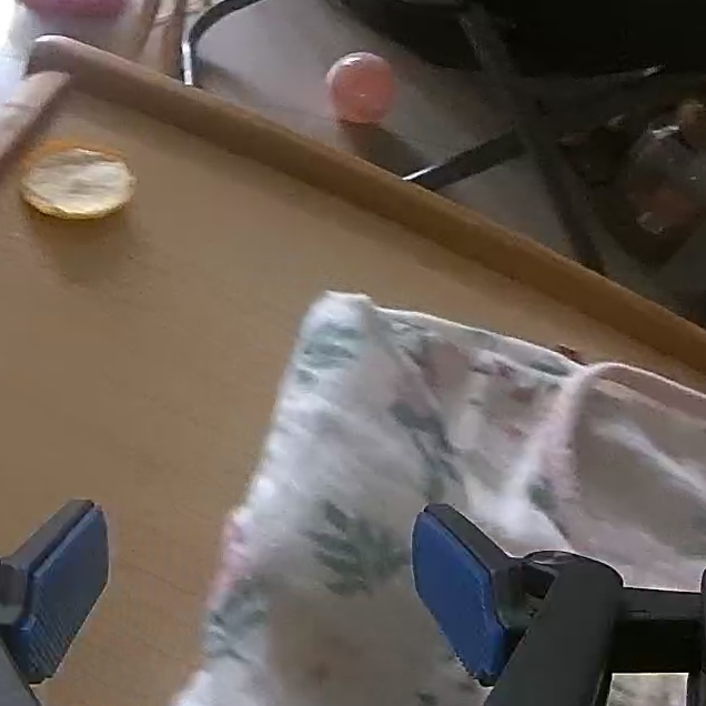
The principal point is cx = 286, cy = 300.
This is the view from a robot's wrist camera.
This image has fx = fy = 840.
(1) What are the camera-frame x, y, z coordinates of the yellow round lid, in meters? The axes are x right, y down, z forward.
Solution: (-0.057, -0.041, 0.243)
